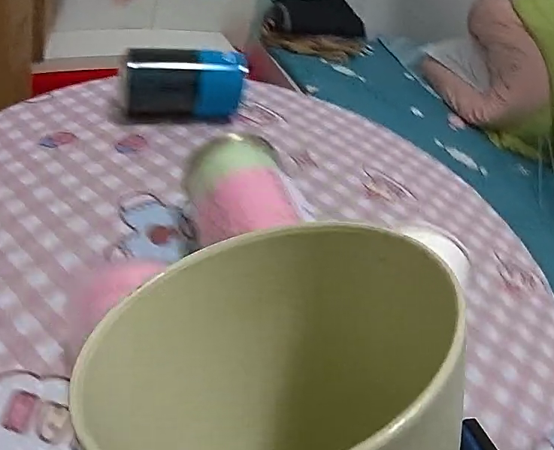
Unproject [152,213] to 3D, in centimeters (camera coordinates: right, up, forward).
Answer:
(-8.7, 1.0, 31.9)

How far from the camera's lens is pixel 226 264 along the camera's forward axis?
11.8cm

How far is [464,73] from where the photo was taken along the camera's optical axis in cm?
149.9

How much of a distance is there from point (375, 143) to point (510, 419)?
0.321m

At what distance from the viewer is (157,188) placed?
1.123 feet

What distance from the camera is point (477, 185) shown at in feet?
3.672

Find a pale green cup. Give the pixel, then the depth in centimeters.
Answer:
(277,410), 12.4 centimeters

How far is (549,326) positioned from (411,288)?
30.4 cm

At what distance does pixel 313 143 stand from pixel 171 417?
0.371 metres

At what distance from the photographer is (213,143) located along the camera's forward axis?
0.290 m

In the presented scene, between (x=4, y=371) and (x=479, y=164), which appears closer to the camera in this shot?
(x=4, y=371)

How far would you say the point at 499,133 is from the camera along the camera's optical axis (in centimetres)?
140.8

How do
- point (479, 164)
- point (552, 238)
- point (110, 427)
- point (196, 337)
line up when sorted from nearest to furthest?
point (110, 427) < point (196, 337) < point (552, 238) < point (479, 164)

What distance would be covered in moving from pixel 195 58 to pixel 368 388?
35.7 cm

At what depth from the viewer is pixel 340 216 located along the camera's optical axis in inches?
14.39

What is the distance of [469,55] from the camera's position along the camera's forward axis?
4.924ft

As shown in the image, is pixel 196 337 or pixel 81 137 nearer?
pixel 196 337

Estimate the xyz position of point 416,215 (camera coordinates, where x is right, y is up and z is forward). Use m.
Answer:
(0.121, 0.010, 0.394)
